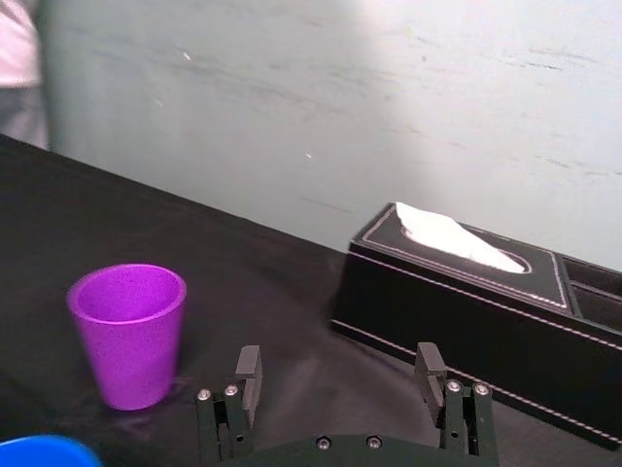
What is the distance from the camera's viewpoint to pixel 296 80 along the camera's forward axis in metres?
0.716

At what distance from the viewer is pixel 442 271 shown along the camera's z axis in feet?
0.969

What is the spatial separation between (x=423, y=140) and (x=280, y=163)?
0.953 feet

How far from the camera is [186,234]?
48.1 centimetres

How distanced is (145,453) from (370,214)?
1.905 feet

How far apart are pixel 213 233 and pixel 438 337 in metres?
0.308

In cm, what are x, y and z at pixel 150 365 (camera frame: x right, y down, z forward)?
(-10.2, 7.8, 23.6)

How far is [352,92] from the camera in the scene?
0.680 m

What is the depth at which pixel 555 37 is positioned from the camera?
0.534 m

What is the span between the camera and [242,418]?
14.4 cm

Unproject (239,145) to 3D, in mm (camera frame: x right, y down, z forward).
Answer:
(-161, -201, 818)

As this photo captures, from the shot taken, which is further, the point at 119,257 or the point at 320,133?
the point at 320,133

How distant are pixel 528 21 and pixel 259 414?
61.8 centimetres

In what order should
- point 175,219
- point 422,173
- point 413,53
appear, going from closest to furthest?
1. point 175,219
2. point 413,53
3. point 422,173

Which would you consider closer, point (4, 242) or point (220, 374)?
point (220, 374)

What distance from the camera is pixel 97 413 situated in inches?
9.70

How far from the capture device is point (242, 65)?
2.476 ft

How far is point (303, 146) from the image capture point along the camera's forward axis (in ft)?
2.473

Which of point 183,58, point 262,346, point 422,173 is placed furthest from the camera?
point 183,58

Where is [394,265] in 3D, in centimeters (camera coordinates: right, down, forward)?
(6.4, 2.0, 30.9)

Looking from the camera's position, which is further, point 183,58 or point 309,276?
point 183,58

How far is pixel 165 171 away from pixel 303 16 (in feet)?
1.610

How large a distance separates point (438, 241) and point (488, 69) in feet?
1.288
